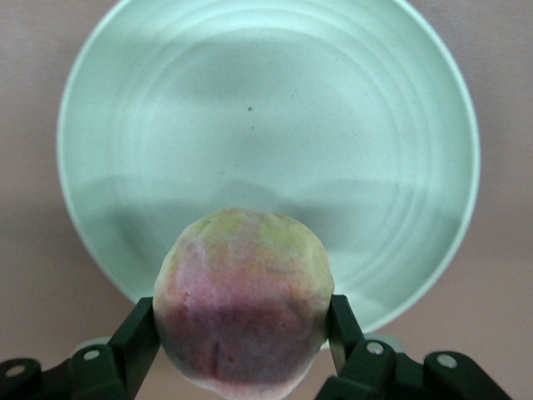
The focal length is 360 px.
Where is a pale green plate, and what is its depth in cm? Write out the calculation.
Position in the image: (414, 93)
Edge pixels: (60, 107), (479, 159)
Span in the image = sqrt((479 - 60)**2 + (159 - 107)**2) = 422 px
True span ~ 21.8 cm
Depth = focal length * true span / span in the image = 360 * 21.8 / 422 = 18.6 cm
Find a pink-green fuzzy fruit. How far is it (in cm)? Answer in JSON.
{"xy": [243, 302], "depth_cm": 12.7}
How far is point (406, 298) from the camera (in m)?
0.203
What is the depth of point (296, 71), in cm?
19.1
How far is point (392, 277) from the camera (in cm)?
21.2
